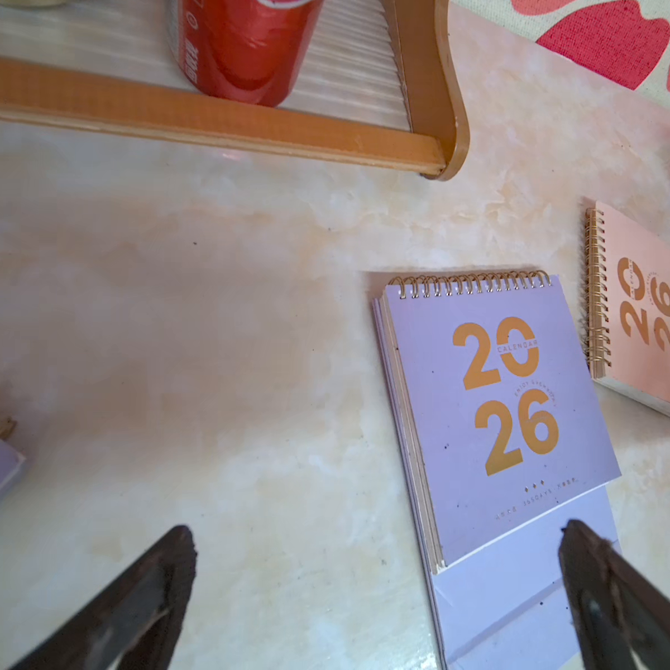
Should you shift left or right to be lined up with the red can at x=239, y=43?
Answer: left
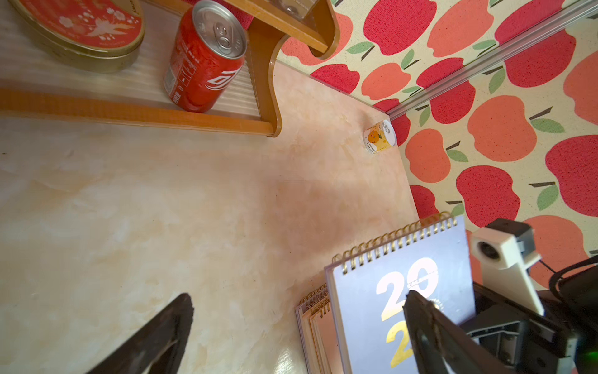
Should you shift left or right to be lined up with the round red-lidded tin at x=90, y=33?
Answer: left
